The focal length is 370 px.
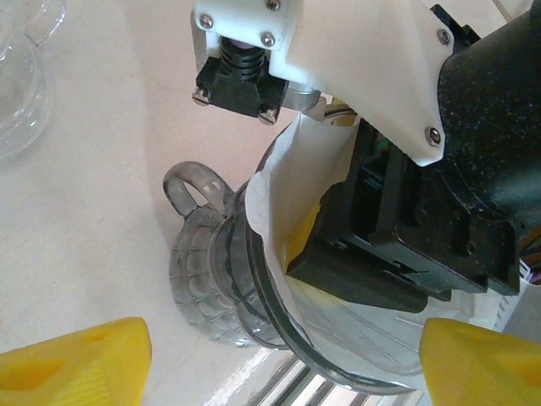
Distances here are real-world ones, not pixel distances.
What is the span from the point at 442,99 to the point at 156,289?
8.74 inches

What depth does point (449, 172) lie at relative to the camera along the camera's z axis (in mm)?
103

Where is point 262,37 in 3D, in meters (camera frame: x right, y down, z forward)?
(-0.002, -0.040, 0.087)

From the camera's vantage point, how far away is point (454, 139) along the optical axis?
100mm

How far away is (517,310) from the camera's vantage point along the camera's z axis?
40.4 centimetres

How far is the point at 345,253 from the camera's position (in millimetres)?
124

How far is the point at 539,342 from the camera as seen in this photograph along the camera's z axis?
40.8 centimetres

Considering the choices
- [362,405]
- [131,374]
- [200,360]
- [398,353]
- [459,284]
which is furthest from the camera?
[362,405]

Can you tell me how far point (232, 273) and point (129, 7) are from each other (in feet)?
0.821

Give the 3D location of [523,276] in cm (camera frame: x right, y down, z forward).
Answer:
(29.1, 8.5, 40.7)

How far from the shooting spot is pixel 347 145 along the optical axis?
13.5cm

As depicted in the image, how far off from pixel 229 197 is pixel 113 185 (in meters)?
0.108

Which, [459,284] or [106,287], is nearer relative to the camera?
[459,284]

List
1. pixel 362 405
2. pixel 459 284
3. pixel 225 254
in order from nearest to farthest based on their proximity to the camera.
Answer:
1. pixel 459 284
2. pixel 225 254
3. pixel 362 405

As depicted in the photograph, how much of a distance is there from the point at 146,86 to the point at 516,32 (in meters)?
0.262

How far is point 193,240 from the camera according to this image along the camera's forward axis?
9.38 inches

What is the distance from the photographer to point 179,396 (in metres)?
0.248

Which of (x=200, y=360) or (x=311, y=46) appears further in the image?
(x=200, y=360)

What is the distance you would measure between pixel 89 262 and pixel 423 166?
225 mm

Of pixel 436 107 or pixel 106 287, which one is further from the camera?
pixel 106 287

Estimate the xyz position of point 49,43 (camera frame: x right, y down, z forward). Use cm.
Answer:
(-16.4, -11.8, 27.0)

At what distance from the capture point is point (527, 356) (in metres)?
0.069

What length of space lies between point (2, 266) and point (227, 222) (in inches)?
5.86
